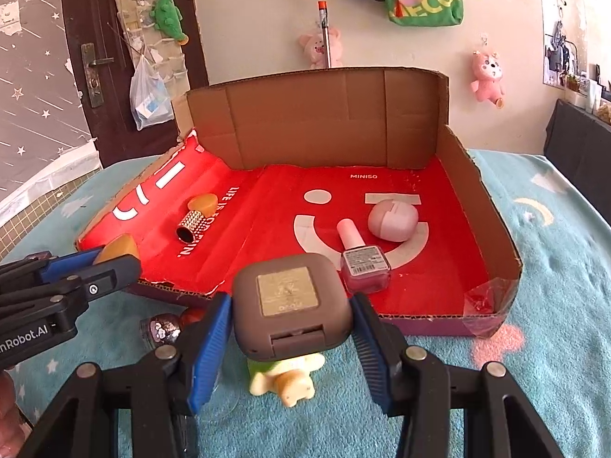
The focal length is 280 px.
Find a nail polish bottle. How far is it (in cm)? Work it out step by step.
Pixel: (364, 267)
Endpoints: (341, 257), (383, 253)
Size in pixels = sqrt((383 - 341)**2 + (257 - 253)**2) = 42 px
Actual size ~ 3.3 cm
Depth = focal length * actual size / size in pixels = 280 * 3.3 / 42 = 22.0 cm
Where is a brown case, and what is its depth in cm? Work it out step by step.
Pixel: (290, 303)
Endpoints: (233, 319), (346, 294)
Size in pixels = sqrt((346 - 233)**2 + (319 - 294)**2) = 116 px
Actual size ~ 4.7 cm
Depth = focal length * actual size / size in pixels = 280 * 4.7 / 116 = 11.3 cm
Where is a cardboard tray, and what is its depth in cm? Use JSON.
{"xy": [339, 117], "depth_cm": 34.2}
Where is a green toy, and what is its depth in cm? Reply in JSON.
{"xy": [166, 14], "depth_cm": 87.0}
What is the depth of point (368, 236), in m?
0.263
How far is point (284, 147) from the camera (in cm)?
38.7
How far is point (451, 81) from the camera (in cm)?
100.3
